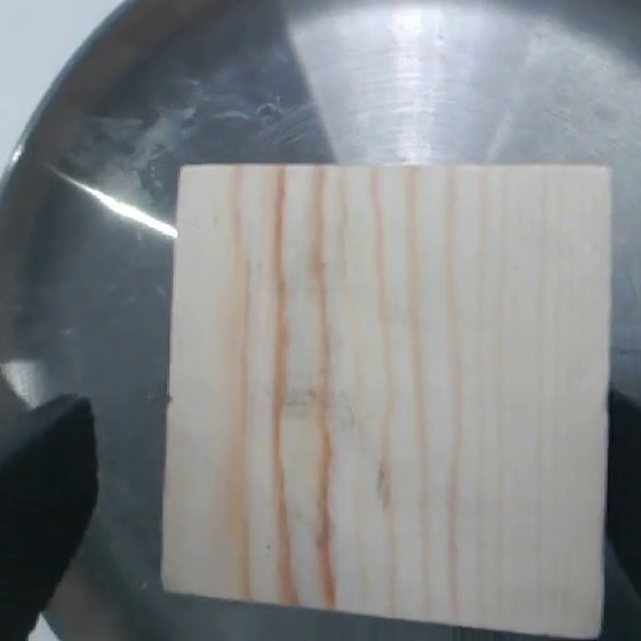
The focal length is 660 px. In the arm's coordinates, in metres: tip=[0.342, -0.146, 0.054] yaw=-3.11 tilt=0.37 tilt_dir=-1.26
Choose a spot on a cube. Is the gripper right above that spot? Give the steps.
Cube: at (394, 375)
Where the gripper would land: (347, 465)
Gap right in the image ≈ 0.009 m
Gap up in the image ≈ 0.017 m
Image right, in the arm's axes = (cos(yaw), sin(yaw)) = (cos(-3.11), sin(-3.11)) = (-1.000, -0.032)
Image up, in the arm's axes = (-sin(yaw), cos(yaw)) = (0.032, -1.000)
Move = gap right × image right + gap up × image up = 0.009 × (-1.000, -0.032) + 0.017 × (0.032, -1.000) = (-0.008, -0.017) m
Goal = tip + move = (0.342, -0.146) + (-0.008, -0.017) = (0.334, -0.163) m
Distance to move = √((-0.008)² + (-0.017)²) = 0.019 m
Lined up (within 0.02 m)? 0.019 < 0.02, so yes
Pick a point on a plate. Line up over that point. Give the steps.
Plate: at (448, 80)
Where the gripper would land: (347, 465)
Gap right in the image ≈ 0.022 m
Gap up in the image ≈ 0.092 m
Image right, in the arm's axes = (cos(yaw), sin(yaw)) = (cos(-3.11), sin(-3.11)) = (-1.000, -0.032)
Image up, in the arm's axes = (-sin(yaw), cos(yaw)) = (0.032, -1.000)
Move = gap right × image right + gap up × image up = 0.022 × (-1.000, -0.032) + 0.092 × (0.032, -1.000) = (-0.019, -0.093) m
Goal = tip + move = (0.342, -0.146) + (-0.019, -0.093) = (0.323, -0.239) m
Distance to move = √((-0.019)² + (-0.093)²) = 0.095 m
Lined up already (within 0.02 m)? 0.095 ≥ 0.02, so no
